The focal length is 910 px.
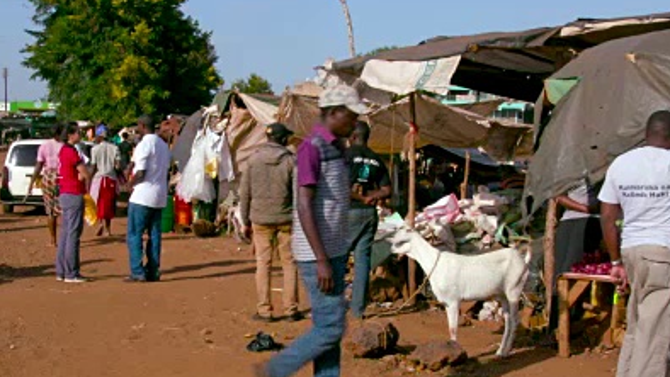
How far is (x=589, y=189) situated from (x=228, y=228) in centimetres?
1023

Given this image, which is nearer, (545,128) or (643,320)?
(643,320)

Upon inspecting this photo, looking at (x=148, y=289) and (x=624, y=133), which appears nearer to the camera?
(x=624, y=133)

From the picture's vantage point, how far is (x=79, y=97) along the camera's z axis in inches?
1537

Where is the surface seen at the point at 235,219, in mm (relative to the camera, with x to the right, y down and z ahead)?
(-1702, 538, 15506)

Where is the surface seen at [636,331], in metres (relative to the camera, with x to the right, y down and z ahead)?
(1.87, 0.89, 5.68)

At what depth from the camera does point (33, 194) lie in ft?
63.0

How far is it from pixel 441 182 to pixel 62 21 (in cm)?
2737

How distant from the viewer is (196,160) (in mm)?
16065

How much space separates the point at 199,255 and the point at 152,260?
2.82m

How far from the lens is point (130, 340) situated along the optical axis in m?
8.13

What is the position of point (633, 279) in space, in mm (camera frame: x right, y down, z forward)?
(1822, 558, 5626)

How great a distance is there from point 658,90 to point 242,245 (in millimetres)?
9544

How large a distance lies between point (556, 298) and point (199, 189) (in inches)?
346

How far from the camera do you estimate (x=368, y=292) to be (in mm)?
9901

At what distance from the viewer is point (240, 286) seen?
11.3 meters

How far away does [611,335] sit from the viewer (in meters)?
7.93

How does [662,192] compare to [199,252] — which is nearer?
[662,192]

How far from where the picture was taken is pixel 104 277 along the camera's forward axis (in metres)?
11.6

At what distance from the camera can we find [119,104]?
3775cm

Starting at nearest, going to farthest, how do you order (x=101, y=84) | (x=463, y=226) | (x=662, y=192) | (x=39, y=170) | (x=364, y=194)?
(x=662, y=192)
(x=364, y=194)
(x=463, y=226)
(x=39, y=170)
(x=101, y=84)

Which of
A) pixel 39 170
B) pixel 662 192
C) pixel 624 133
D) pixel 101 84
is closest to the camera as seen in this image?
pixel 662 192

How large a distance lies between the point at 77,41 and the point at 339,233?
116 ft
